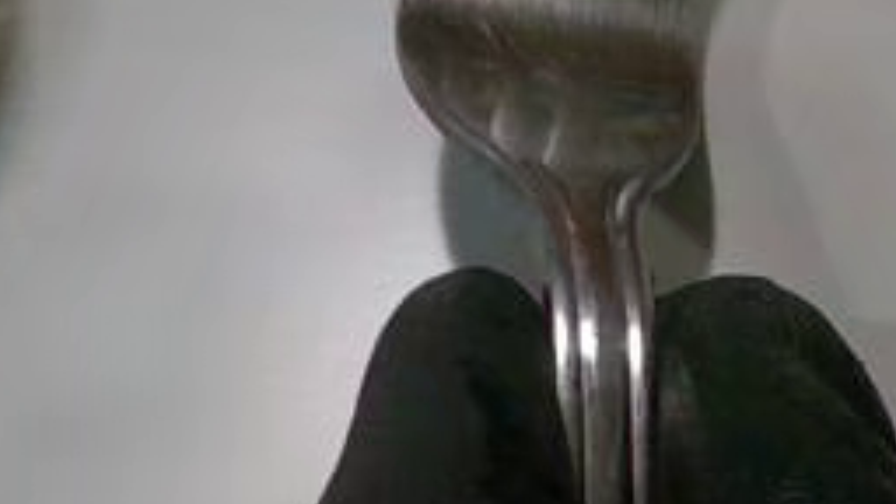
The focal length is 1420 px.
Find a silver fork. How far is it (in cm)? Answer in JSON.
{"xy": [544, 36], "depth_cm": 11.5}
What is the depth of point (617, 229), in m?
0.104
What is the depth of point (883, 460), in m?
0.076
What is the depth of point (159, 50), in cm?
13.3
